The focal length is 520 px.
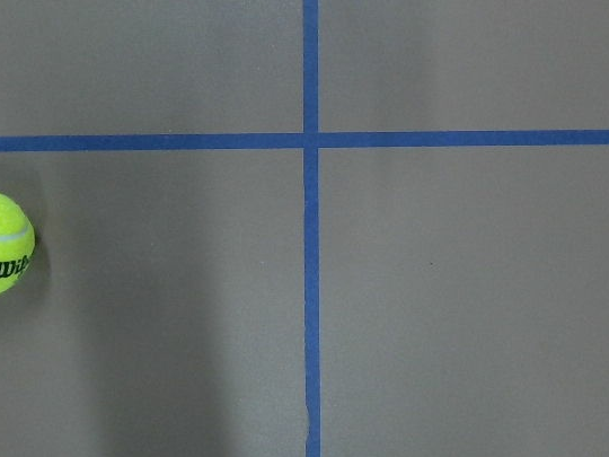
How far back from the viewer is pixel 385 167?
0.35 metres

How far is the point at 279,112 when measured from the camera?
347mm

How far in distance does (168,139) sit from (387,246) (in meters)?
0.16

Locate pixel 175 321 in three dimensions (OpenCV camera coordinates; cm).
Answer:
(-8.8, 6.3, 35.2)

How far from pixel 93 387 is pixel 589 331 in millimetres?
344

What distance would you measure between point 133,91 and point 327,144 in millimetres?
133

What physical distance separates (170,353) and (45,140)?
0.541 ft

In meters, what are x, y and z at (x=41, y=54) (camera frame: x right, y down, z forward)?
(-0.172, -0.114, 0.338)

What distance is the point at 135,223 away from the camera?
1.139ft

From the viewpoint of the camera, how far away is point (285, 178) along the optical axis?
1.145 ft

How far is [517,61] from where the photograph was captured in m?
0.35

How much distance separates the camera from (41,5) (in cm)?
33.6

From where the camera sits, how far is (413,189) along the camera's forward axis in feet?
1.16

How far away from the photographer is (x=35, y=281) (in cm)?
34.7

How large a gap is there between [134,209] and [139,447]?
0.16 m

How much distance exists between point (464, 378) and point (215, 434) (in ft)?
0.58

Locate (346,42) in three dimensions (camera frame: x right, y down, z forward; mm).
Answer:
(28, -123, 345)

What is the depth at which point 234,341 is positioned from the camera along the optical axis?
1.161ft
